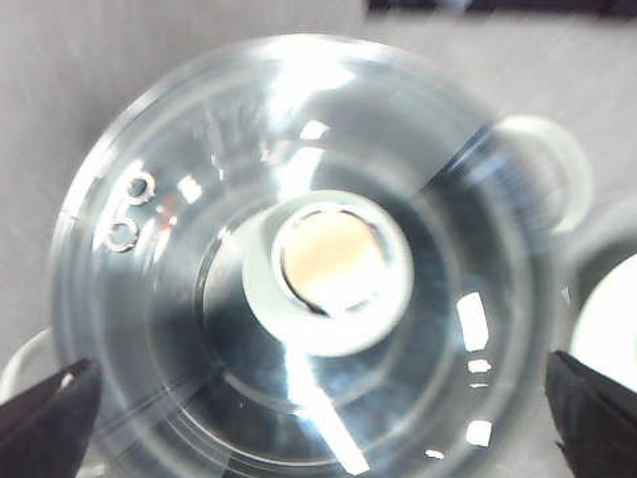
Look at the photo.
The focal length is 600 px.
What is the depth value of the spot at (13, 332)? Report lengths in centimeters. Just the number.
40.7

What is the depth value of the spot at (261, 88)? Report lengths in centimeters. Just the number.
30.7

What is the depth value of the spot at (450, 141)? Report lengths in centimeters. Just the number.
32.0

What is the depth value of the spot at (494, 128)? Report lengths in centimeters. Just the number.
30.7

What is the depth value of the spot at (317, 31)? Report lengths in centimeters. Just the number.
46.2

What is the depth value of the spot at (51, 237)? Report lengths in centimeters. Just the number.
42.1

